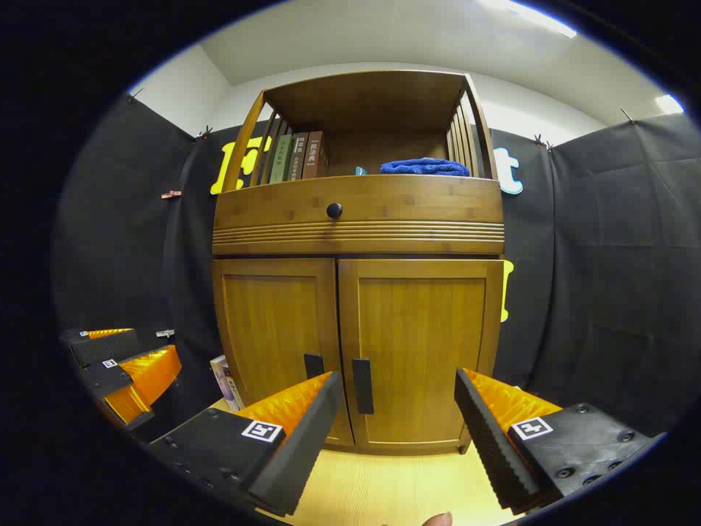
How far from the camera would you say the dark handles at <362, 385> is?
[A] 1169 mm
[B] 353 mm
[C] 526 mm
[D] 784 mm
[B] 353 mm
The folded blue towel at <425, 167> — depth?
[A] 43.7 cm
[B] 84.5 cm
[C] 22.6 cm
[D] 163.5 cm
[A] 43.7 cm
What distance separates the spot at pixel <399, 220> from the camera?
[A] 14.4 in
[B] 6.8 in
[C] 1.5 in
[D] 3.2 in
[A] 14.4 in
